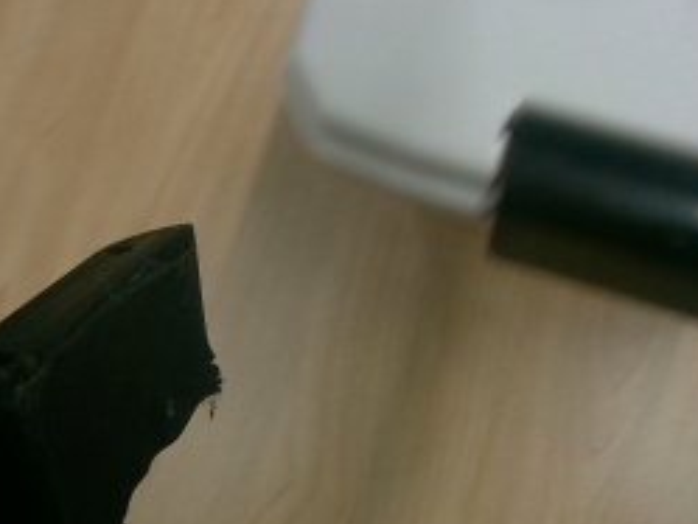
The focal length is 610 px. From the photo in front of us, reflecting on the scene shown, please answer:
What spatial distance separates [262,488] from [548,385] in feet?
0.429

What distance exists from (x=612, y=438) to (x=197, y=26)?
267 mm

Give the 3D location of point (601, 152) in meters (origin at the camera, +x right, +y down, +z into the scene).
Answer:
(0.052, -0.022, 0.118)

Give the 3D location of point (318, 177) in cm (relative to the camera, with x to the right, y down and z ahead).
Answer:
(-1.3, -3.9, 28.1)

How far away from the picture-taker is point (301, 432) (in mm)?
273

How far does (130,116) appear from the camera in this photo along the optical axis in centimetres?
30.5

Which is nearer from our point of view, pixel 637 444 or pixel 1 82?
pixel 637 444

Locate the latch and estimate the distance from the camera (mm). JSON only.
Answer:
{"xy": [668, 225], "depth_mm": 114}

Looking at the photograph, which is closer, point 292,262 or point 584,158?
point 584,158

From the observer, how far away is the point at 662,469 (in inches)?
9.36

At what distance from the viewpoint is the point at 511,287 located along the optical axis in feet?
0.843

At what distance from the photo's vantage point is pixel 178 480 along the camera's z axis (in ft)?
0.930

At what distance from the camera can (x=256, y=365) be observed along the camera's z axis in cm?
28.0

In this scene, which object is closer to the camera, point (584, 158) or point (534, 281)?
point (584, 158)

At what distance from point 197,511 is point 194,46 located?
0.699 feet

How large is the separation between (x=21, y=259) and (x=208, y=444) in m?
0.127

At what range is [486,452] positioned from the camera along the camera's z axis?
0.254 metres

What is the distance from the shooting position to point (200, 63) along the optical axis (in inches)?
11.78
